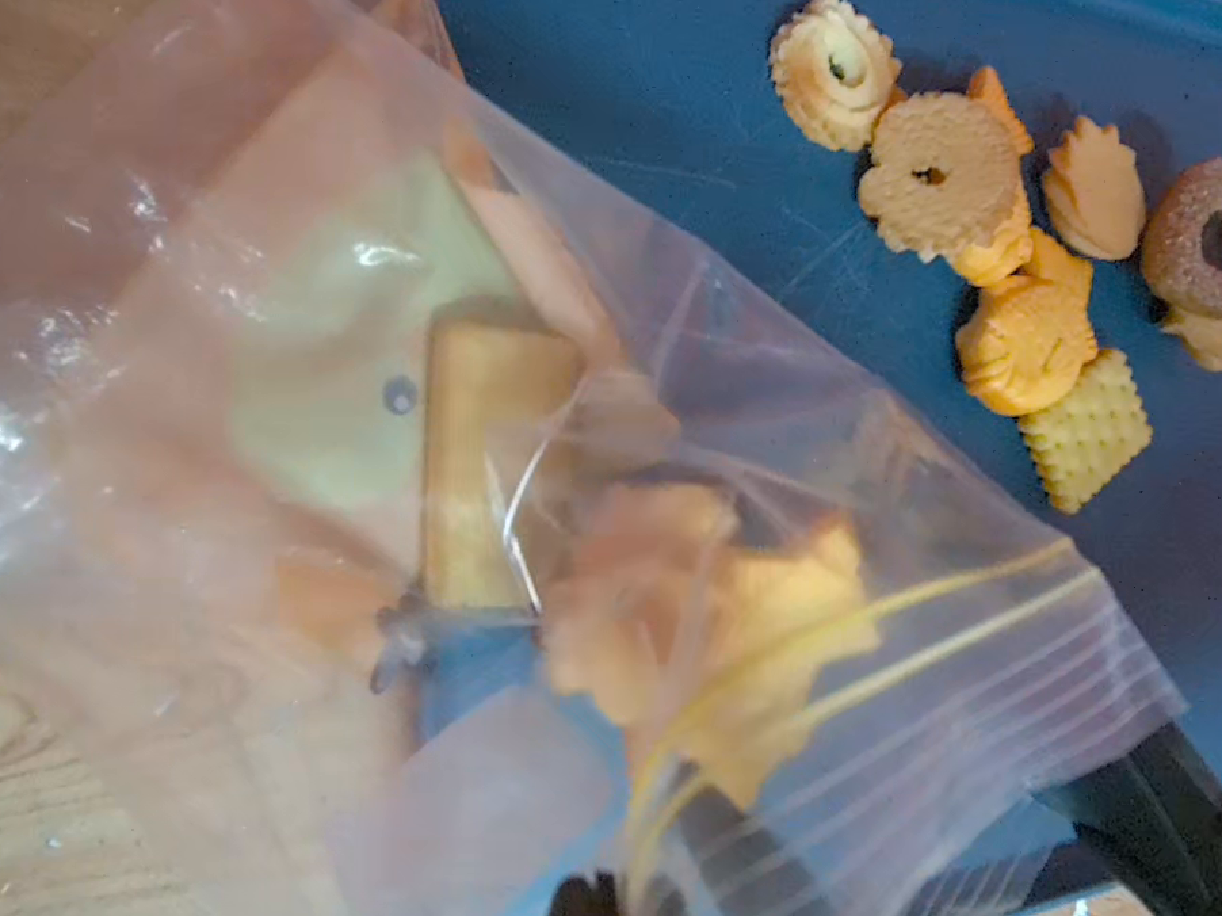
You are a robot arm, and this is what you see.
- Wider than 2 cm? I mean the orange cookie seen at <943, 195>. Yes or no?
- yes
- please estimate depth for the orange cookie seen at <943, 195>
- Somewhere near 24.5 cm.
